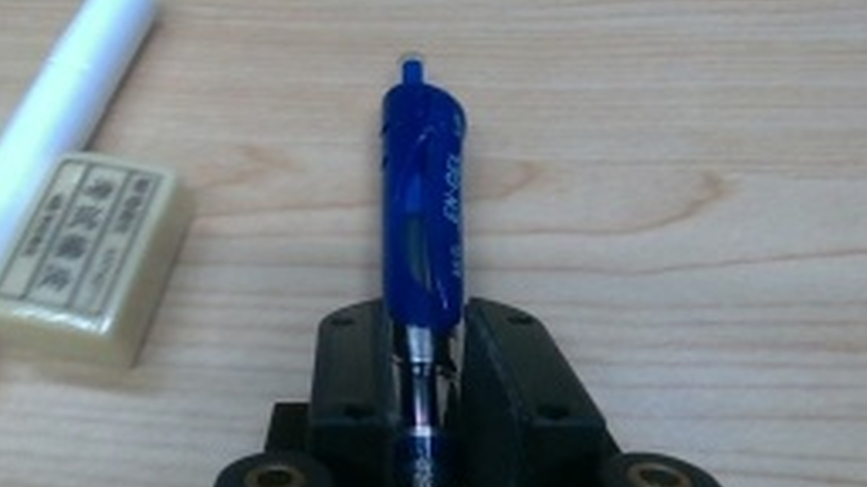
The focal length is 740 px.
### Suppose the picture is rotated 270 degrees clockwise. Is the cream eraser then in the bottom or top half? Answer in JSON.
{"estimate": "bottom"}

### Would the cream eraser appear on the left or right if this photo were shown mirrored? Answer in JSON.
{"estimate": "right"}

